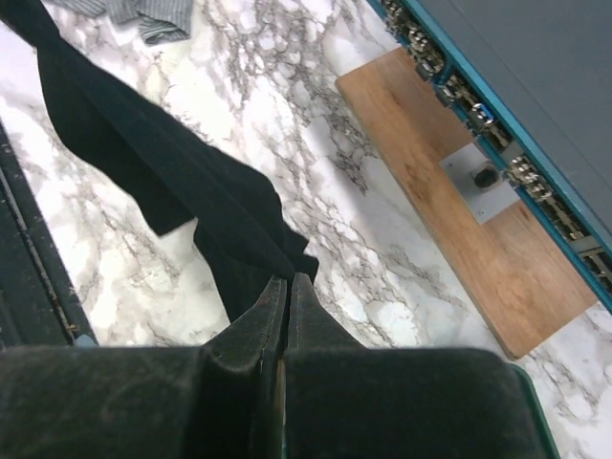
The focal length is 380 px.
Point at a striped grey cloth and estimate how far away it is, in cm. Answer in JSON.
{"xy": [164, 18], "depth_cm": 49.7}
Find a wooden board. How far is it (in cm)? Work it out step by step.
Pixel: (519, 279)
Edge pixels: (361, 68), (555, 331)
Span in pixels = √((555 − 361)² + (331 − 68)²) = 327 px
Real span ≈ 43.8 cm
Distance = focal length × real span ÷ span in pixels = 380 × 43.8 ÷ 327 = 50.9 cm
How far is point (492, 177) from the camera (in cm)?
46.8
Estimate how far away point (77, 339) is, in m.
0.45
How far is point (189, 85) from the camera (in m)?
0.51
